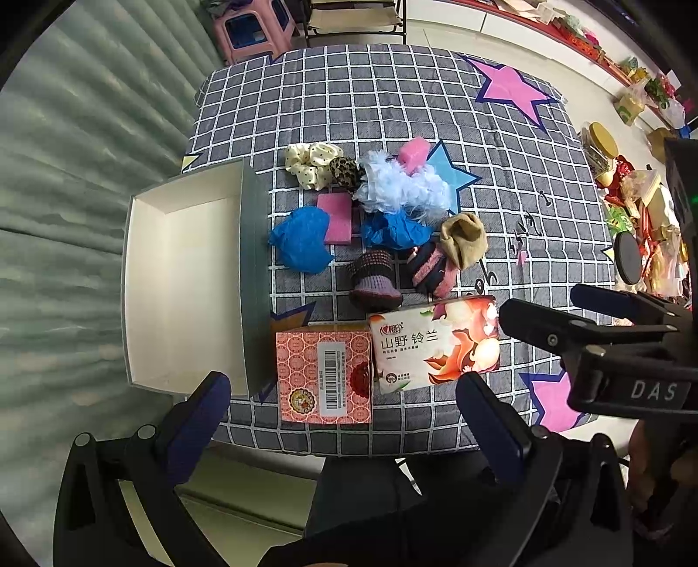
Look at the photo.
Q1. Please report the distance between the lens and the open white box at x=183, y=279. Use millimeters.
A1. 372

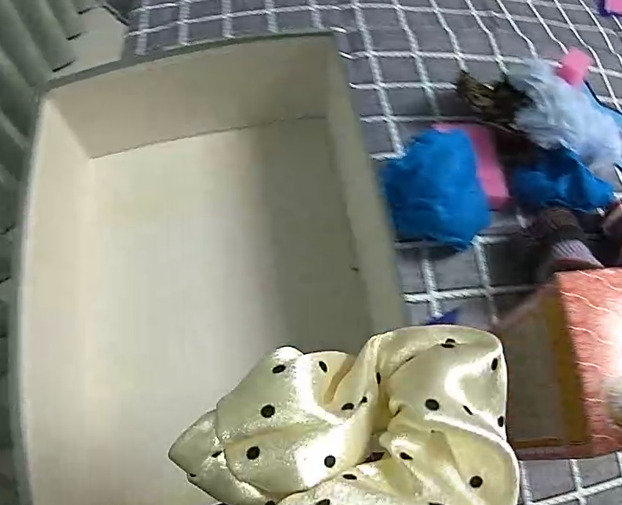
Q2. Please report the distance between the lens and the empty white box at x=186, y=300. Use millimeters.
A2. 321

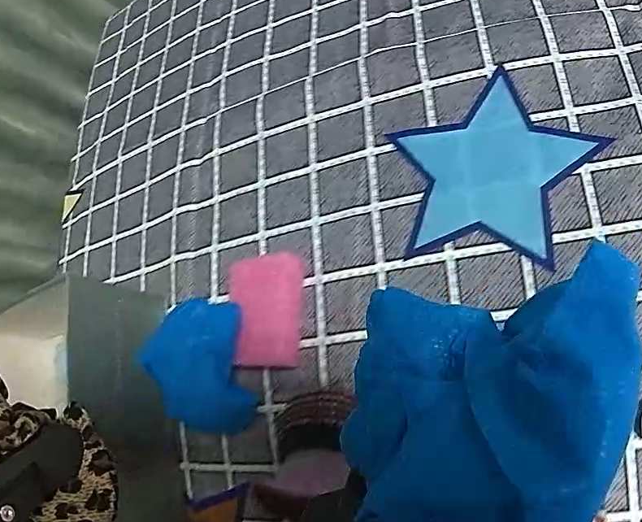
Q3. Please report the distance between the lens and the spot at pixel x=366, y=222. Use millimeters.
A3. 310

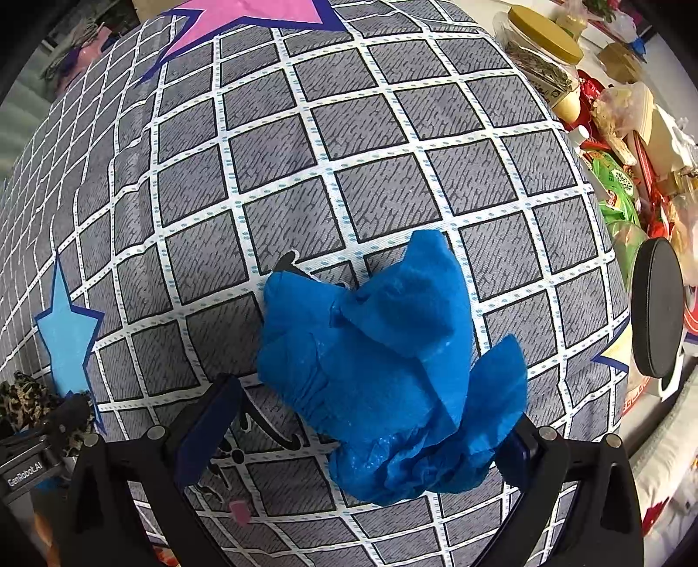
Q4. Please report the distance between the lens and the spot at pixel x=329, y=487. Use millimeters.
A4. 131

